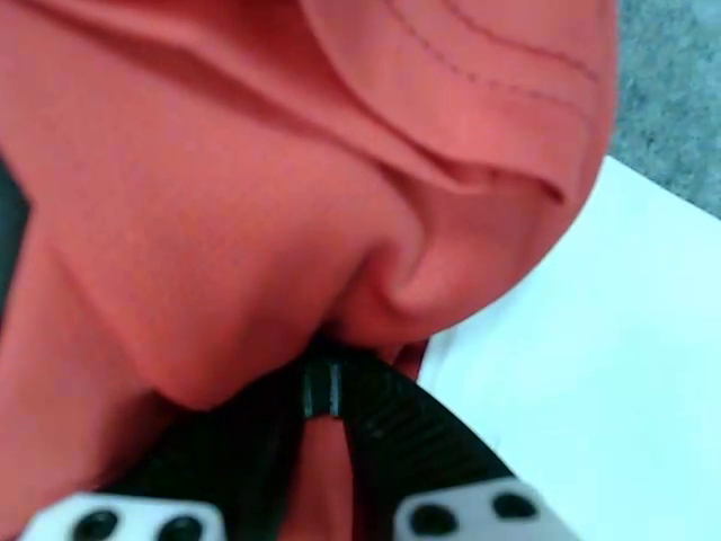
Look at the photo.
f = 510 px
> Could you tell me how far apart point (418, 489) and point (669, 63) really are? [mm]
146 mm
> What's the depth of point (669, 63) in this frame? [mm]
152 mm
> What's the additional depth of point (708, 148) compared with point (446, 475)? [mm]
73 mm
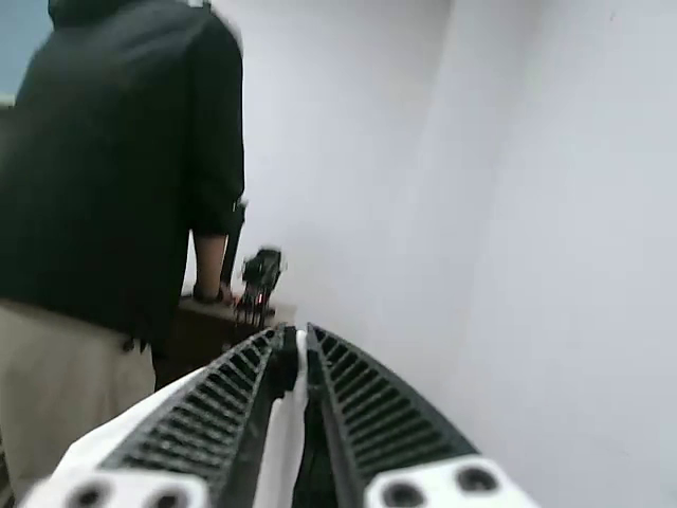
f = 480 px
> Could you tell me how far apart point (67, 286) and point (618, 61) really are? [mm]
977 mm
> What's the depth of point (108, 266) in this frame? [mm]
704 mm
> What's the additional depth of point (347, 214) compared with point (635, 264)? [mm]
745 mm
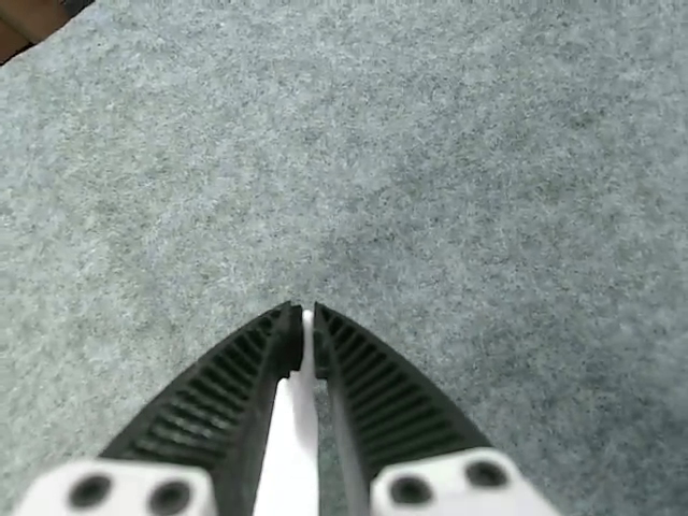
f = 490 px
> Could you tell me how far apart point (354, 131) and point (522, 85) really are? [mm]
70 mm
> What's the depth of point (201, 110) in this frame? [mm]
227 mm
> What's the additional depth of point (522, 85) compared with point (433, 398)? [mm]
102 mm
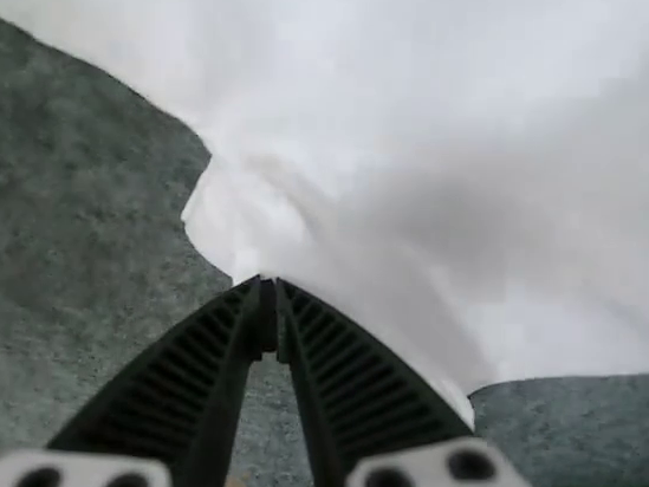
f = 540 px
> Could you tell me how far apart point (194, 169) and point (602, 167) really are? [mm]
107 mm
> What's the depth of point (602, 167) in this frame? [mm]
140 mm
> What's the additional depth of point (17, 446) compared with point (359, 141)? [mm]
90 mm
